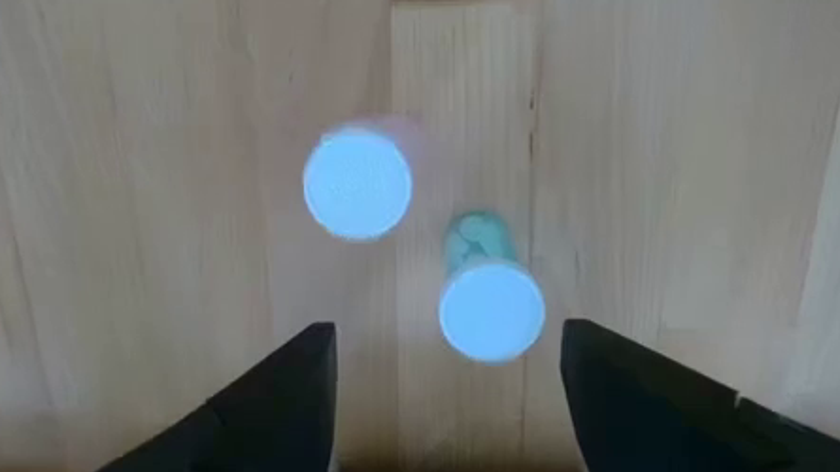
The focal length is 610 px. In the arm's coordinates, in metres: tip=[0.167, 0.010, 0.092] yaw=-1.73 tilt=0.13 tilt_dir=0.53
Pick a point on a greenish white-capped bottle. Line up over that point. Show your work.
Greenish white-capped bottle: at (489, 299)
Where the gripper would land: (449, 281)
Error right in the picture ≈ 0.010 m
Error up in the picture ≈ -0.004 m
Picture right, in the arm's axes = (cos(yaw), sin(yaw)) = (cos(-1.73), sin(-1.73)) = (-0.159, -0.987)
Picture up, in the arm's axes = (-sin(yaw), cos(yaw)) = (0.987, -0.159)
Move = error right * picture right + error up * picture up = 0.010 * (-0.159, -0.987) + (-0.004) * (0.987, -0.159) = (-0.006, -0.009) m
Target = tip + move = (0.167, 0.010) + (-0.006, -0.009) = (0.161, 0.001) m
Length of the move = sqrt((-0.006)^2 + (-0.009)^2) = 0.011 m
Lined up already (within 0.02 m)? 0.011 < 0.02, so yes
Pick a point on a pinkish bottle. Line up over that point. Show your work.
Pinkish bottle: at (355, 184)
Where the gripper would land: (449, 281)
Error right in the picture ≈ -0.023 m
Error up in the picture ≈ 0.025 m
Picture right, in the arm's axes = (cos(yaw), sin(yaw)) = (cos(-1.73), sin(-1.73)) = (-0.159, -0.987)
Picture up, in the arm's axes = (-sin(yaw), cos(yaw)) = (0.987, -0.159)
Move = error right * picture right + error up * picture up = -0.023 * (-0.159, -0.987) + 0.025 * (0.987, -0.159) = (0.028, 0.019) m
Target = tip + move = (0.167, 0.010) + (0.028, 0.019) = (0.195, 0.029) m
Length of the move = sqrt(0.028^2 + 0.019^2) = 0.034 m
Lined up already (within 0.02 m)? 0.034 >= 0.02, so no
